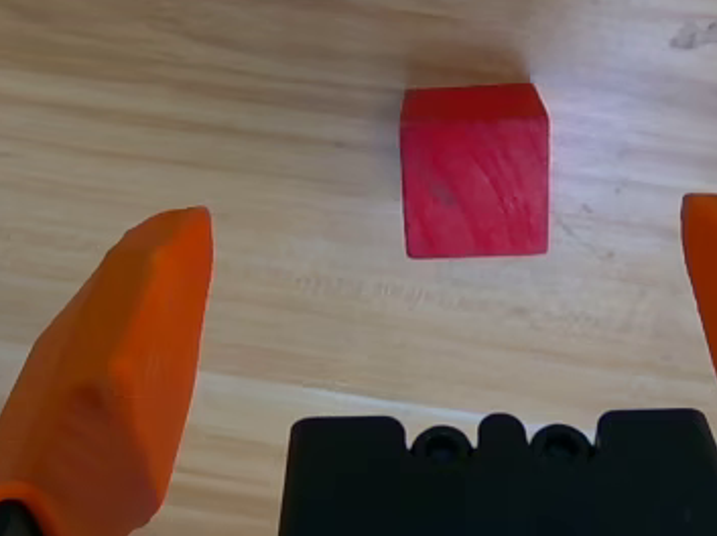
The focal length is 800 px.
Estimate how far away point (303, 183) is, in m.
0.265
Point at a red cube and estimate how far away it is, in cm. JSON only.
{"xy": [474, 141], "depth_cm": 21.2}
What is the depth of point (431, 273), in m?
0.273
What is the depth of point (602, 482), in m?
0.073
